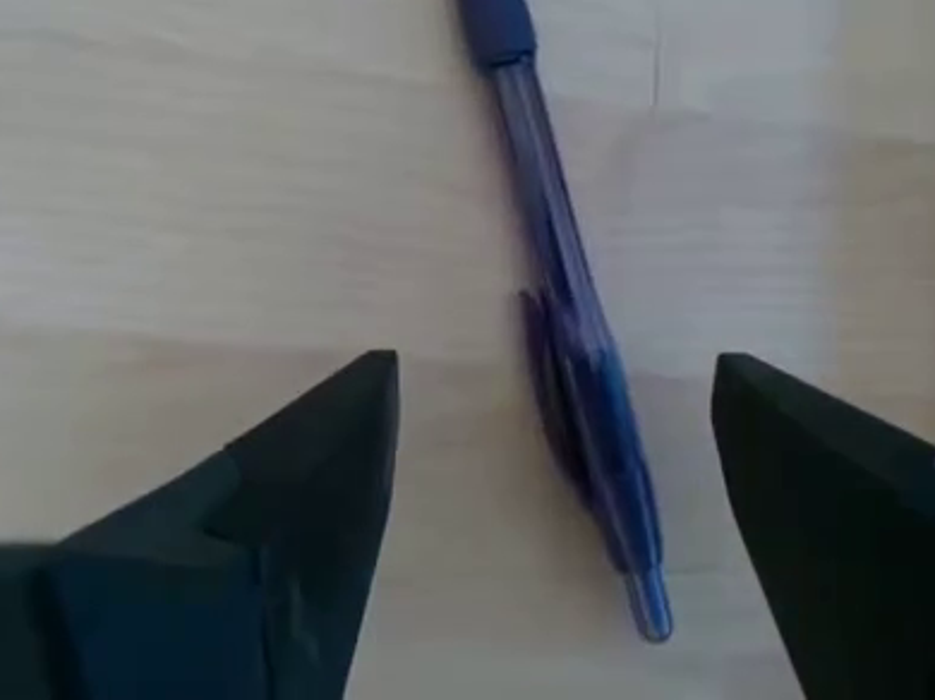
In the pointing direction, the distance still to close between the jaws and the pen at pixel (569, 341) is 2 cm.
